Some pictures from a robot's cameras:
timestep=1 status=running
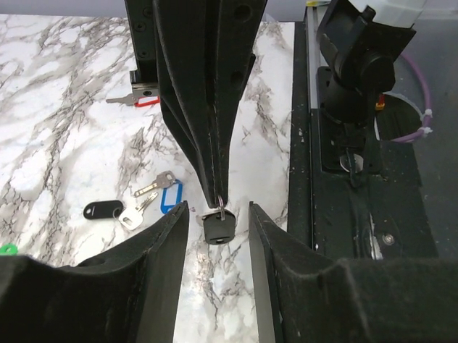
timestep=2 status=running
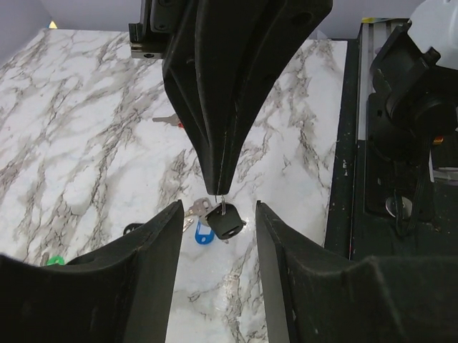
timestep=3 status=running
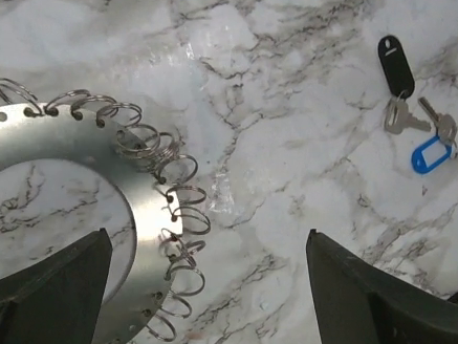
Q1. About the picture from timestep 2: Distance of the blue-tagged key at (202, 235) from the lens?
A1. About 329 mm from the camera.

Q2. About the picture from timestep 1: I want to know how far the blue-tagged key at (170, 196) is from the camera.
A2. Approximately 337 mm.

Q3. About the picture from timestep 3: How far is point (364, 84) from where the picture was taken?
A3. Approximately 298 mm.

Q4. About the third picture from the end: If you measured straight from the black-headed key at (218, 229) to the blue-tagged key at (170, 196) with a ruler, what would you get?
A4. Around 158 mm.

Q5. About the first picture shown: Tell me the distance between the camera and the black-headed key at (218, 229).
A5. 192 mm, roughly.

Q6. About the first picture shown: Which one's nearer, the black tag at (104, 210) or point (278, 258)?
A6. Point (278, 258), it seems.

